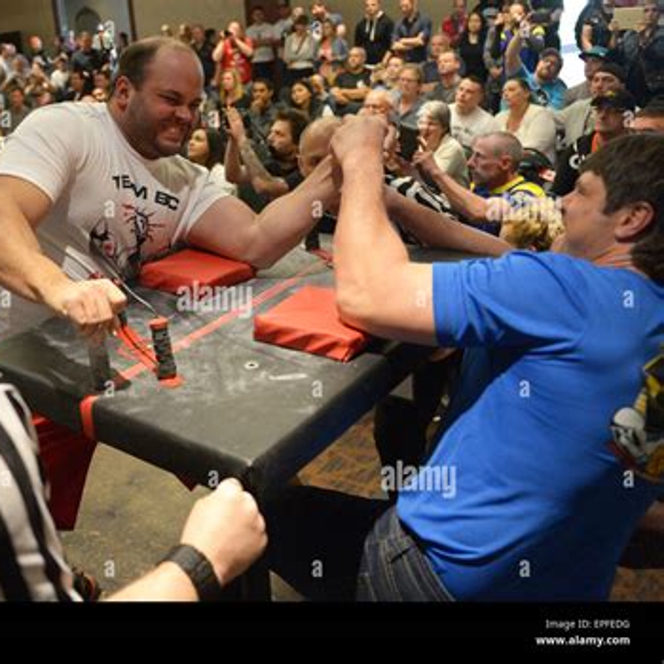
- Say the depth of the man in white t-shirt at x=118, y=198. Report lengths in meters. A rough figure will do.
- 2.1 m.
- Find the distance between the black watch and the camera. Report lengths in meters. A rough figure will do.
- I'd say 1.3 m.
- Tell which is farther away: the surface at x=203, y=397 or the red object on table at x=194, y=272.
- The red object on table at x=194, y=272, it's more distant.
- Let me know how far beyond the surface at x=471, y=281 the white t-shirt at x=97, y=200 sits along the viewing direction. Report lengths in meters. A rough figure will do.
- 0.6 m.
- Quick one: depth of the surface at x=573, y=374 (meters)? A rough figure will do.
- Around 1.4 m.
- Checking: how far is the surface at x=40, y=277 from my camera right now (meters)? A rough figure will do.
- Roughly 1.7 m from the viewpoint.
- What's the spatial distance between the black watch at x=196, y=570 and the man in white t-shirt at x=118, y=198 (meters)? A rough figure will do.
- I get 1.0 m.
